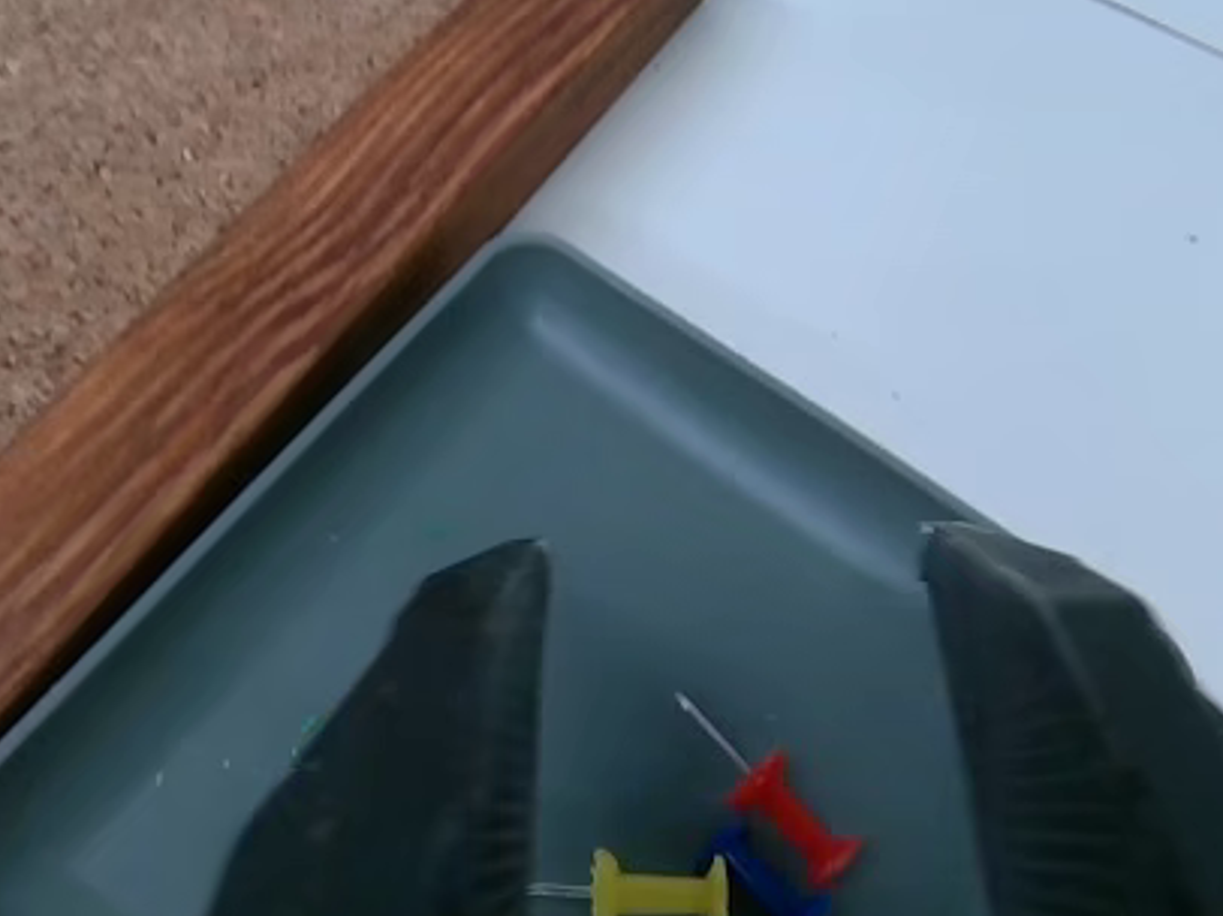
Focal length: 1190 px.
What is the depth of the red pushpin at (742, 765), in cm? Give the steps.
True size ≈ 2.4 cm
Edge pixels: (675, 698), (845, 868)
Apparent size = sqrt((845 - 675)^2 + (868 - 698)^2) = 240 px
Distance from the camera = focal length * true size / apparent size = 1190 * 2.4 / 240 = 11.9 cm
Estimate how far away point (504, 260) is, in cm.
13.8
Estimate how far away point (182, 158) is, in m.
0.136
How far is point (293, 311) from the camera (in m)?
0.127
